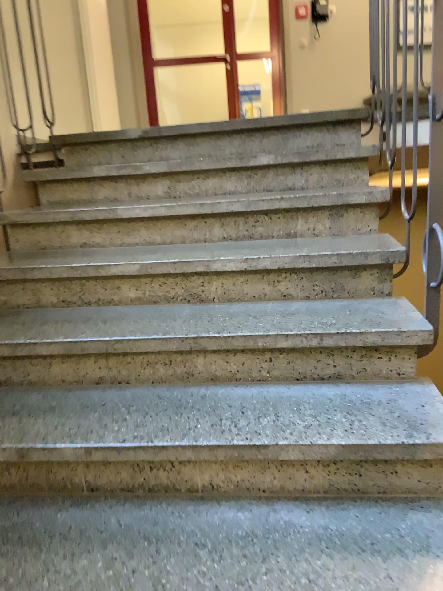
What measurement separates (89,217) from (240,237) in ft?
2.17

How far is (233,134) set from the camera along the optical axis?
2434 millimetres

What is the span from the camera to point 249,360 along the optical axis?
57.4 inches

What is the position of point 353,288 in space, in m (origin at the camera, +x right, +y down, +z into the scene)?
(0.44, 0.00, 1.64)

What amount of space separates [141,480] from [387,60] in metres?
1.75

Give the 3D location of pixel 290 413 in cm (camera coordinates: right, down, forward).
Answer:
(18, 32, 127)

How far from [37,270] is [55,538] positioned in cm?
98

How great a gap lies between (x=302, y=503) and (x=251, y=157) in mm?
1510

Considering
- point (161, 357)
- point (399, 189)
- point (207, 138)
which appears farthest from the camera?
point (207, 138)

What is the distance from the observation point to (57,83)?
419cm

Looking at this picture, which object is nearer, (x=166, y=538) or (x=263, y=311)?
(x=166, y=538)

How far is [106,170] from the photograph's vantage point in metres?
2.34

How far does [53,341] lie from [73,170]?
117 centimetres

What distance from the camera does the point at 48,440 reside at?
4.11 ft

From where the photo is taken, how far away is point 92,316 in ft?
5.48

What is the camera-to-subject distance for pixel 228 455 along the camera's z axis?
121cm

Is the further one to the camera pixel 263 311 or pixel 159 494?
pixel 263 311

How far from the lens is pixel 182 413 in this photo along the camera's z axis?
51.9 inches

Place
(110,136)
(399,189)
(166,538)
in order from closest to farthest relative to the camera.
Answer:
(166,538)
(399,189)
(110,136)

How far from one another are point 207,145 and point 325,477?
169 centimetres

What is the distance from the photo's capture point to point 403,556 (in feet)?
3.32

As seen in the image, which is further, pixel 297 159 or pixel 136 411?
pixel 297 159

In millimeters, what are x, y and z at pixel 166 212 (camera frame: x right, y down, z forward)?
(-225, -317, 2035)
